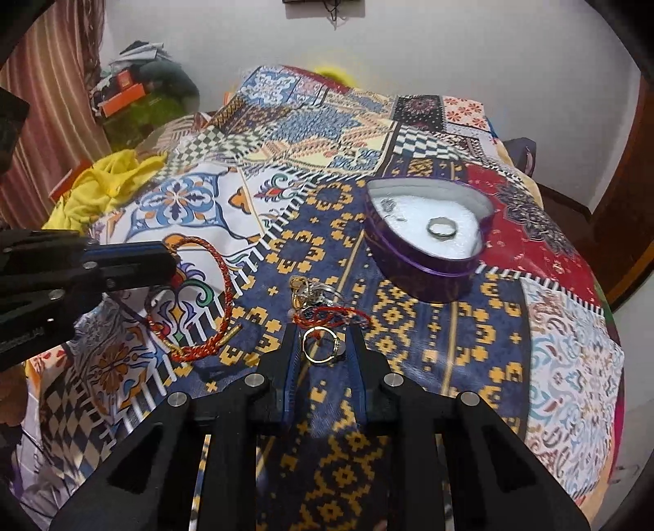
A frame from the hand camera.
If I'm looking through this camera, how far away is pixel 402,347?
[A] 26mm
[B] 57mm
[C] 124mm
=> C
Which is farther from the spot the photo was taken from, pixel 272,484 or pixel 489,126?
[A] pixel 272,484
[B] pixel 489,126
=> B
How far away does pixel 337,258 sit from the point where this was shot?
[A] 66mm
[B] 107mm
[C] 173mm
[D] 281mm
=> C
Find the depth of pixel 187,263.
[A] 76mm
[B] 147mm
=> B
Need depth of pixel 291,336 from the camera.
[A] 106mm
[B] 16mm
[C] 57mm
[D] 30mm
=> A
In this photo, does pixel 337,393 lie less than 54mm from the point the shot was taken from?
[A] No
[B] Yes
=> A
